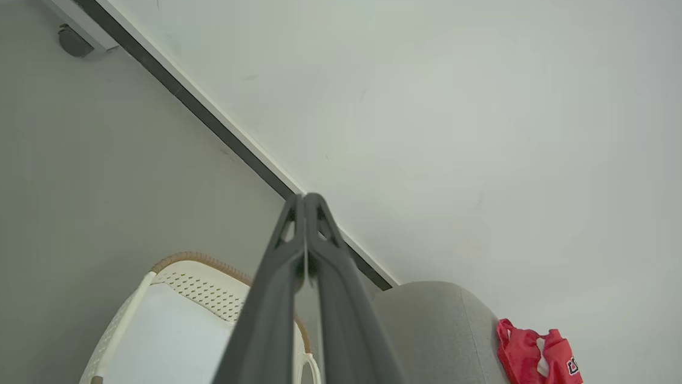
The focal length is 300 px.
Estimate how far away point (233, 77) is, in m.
0.710
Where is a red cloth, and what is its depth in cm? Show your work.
Pixel: (519, 354)
Endpoints: (498, 351), (571, 351)
Span in pixels = 571 - 498 = 73 px
True span: about 12.9 cm
Distance from the camera = focal length * true span / span in pixels = 300 * 12.9 / 73 = 53.0 cm
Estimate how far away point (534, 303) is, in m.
0.931
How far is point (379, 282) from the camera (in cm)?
99.9
